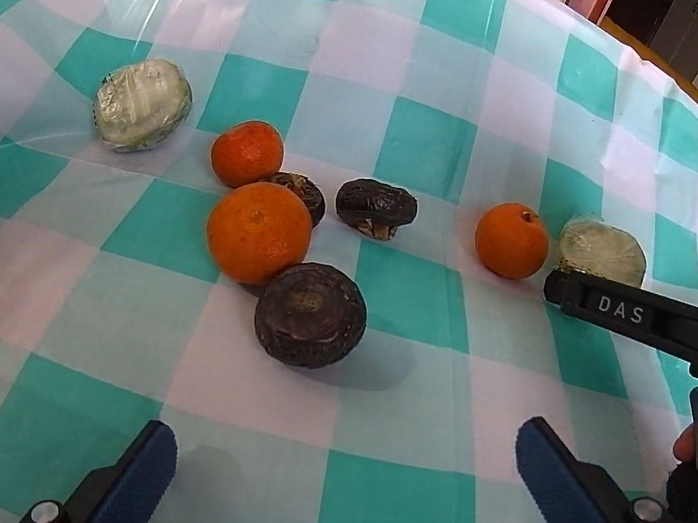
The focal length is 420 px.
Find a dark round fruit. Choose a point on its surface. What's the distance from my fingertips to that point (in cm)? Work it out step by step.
Where the fingertips would meet: at (346, 416), depth: about 13.1 cm
Dark round fruit: at (309, 313), depth: about 14.0 cm
Ahead = object depth - fingertip depth = 14.0 - 13.1 = 0.9 cm
Right of the fingertips: about -1.3 cm
Down from the fingertips: about -3.3 cm
Straight-line distance = sqrt(ahead^2 + right^2 + down^2) = sqrt(0.9^2 + (-1.3)^2 + (-3.3)^2) = 3.7 cm
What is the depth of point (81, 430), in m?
0.109
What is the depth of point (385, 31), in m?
0.225
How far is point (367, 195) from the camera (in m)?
0.189
